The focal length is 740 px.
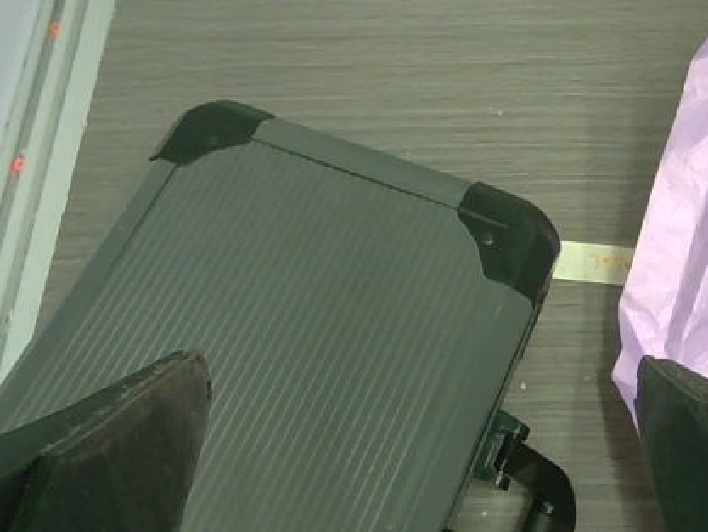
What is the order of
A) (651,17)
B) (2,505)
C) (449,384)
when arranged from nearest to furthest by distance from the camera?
(2,505) → (449,384) → (651,17)

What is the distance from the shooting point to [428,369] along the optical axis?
0.314 metres

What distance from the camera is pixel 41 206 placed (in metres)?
0.509

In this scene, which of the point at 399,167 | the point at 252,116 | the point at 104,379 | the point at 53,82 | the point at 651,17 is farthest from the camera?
the point at 53,82

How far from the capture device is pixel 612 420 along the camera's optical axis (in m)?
0.394

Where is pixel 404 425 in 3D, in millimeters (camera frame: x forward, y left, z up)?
(306, -22, -67)

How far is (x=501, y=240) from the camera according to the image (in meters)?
0.333

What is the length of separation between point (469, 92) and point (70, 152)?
0.275 m

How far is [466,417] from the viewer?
1.006 ft

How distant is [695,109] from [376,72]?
0.722ft

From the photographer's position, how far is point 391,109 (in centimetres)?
49.8

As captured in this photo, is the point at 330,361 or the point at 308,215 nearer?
the point at 330,361

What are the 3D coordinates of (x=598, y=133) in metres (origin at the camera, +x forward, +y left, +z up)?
(0.471, -0.162, 0.088)

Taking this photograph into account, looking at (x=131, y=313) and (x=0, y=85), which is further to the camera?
(x=0, y=85)

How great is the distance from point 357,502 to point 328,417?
0.122 feet

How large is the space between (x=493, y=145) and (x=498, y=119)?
21 millimetres

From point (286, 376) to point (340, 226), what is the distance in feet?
0.247

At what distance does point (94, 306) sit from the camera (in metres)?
0.351

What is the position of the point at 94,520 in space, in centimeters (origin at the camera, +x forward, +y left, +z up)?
(10.4, 3.5, -3.5)

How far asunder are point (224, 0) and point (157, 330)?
0.312 meters

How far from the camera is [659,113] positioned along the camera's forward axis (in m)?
0.471

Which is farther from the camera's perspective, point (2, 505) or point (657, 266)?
point (657, 266)

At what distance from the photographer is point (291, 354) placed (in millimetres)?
325
